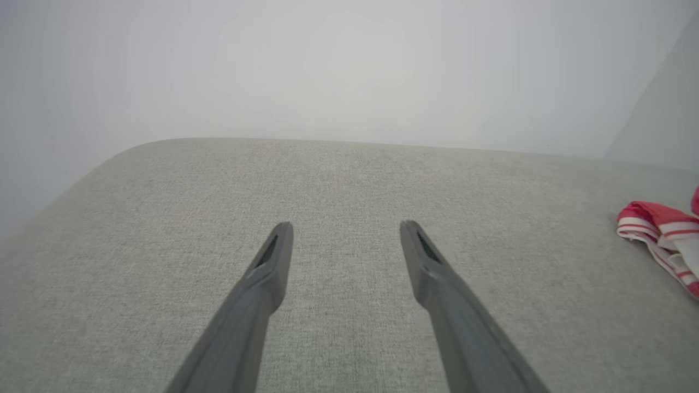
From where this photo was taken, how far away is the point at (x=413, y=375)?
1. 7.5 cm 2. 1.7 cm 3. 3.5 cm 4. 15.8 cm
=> 4. 15.8 cm
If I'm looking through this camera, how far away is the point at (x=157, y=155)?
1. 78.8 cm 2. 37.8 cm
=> 2. 37.8 cm
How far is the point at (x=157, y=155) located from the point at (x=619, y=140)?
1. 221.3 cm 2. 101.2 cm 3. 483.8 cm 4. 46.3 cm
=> 2. 101.2 cm
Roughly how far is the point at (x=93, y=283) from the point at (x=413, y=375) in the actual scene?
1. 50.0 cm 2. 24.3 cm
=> 2. 24.3 cm
